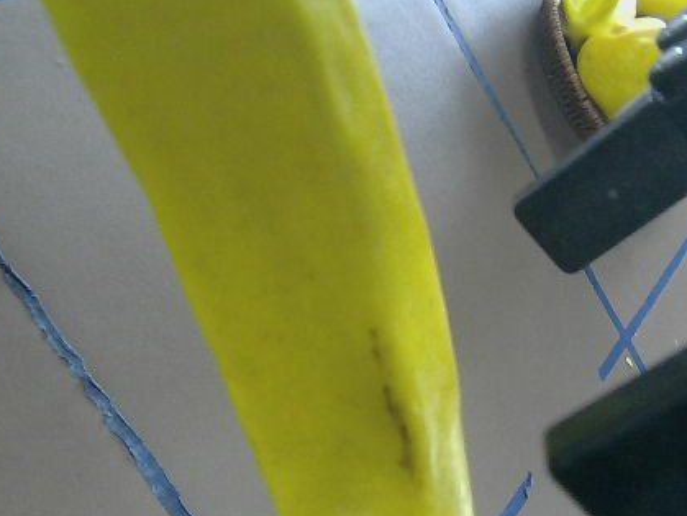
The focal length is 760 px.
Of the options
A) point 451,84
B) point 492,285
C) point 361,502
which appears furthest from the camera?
point 451,84

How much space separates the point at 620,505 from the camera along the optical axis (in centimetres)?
13.9

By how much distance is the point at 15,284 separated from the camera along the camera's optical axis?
329mm

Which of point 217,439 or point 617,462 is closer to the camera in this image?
point 617,462

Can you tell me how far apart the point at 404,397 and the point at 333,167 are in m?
0.038

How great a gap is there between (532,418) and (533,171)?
0.202 meters

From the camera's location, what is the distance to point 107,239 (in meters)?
0.362

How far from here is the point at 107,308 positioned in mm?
352

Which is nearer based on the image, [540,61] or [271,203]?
[271,203]

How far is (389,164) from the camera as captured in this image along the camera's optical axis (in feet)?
0.376

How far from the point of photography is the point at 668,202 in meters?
0.199

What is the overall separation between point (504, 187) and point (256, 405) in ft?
1.580

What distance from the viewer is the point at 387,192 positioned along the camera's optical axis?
11.4cm

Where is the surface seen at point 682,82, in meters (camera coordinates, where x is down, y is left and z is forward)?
(-0.040, -0.078, 0.179)

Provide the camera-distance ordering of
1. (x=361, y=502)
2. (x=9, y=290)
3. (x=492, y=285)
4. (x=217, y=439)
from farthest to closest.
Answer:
(x=492, y=285) > (x=217, y=439) > (x=9, y=290) > (x=361, y=502)

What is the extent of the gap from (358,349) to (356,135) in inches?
1.32

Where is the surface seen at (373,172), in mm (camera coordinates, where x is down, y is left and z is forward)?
(-12, -4, 112)

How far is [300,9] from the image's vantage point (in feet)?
0.330

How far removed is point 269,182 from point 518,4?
24.37 inches

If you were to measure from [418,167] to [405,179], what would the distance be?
16.13 inches

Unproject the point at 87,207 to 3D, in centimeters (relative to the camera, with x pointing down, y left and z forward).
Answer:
(-2.4, 12.0, 36.1)

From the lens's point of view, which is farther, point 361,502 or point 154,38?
point 361,502

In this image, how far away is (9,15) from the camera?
14.43 inches
